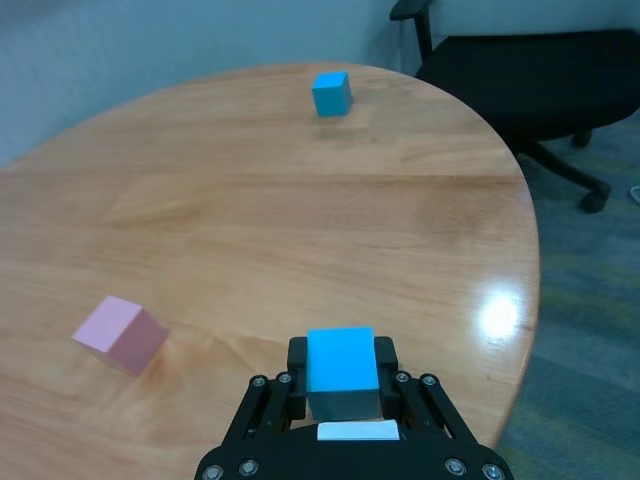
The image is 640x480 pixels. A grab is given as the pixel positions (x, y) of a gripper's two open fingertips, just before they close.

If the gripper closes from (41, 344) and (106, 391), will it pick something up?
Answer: No

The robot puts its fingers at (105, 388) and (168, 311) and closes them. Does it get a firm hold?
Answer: Yes

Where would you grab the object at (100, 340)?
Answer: [[80, 407], [176, 293]]

